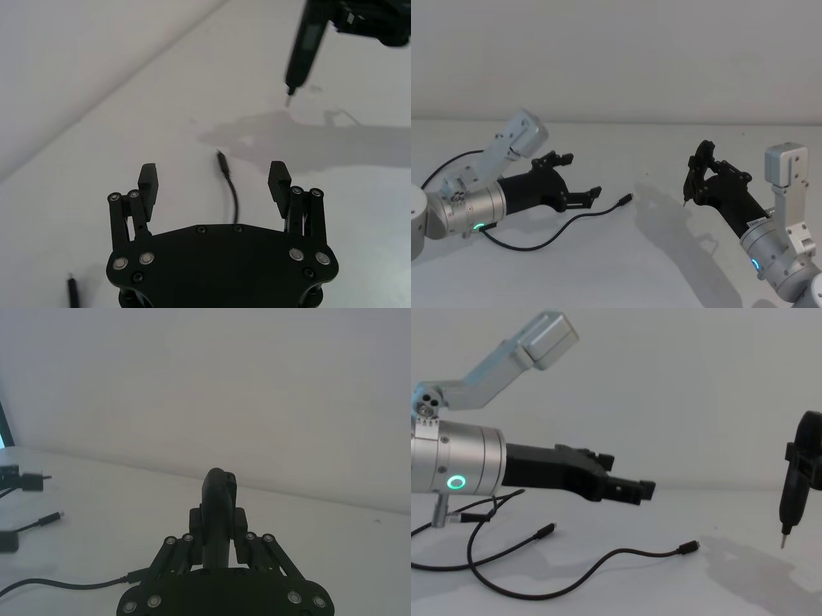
### How far back from the lens is pixel (132,96)?
Options: 46.5 centimeters | 95.2 centimeters | 194.8 centimeters
46.5 centimeters

### How far into the scene is pixel (378,177), counting from the camera?
Options: 15.7 centimeters | 27.9 centimeters
27.9 centimeters

### Find the distance between pixel (197,43) and the camera.
Options: 14.9 centimeters | 36.6 centimeters | 23.4 centimeters | 57.3 centimeters
57.3 centimeters

### Which is closer: pixel (76,25), pixel (228,32)?
Options: pixel (76,25) | pixel (228,32)
pixel (76,25)

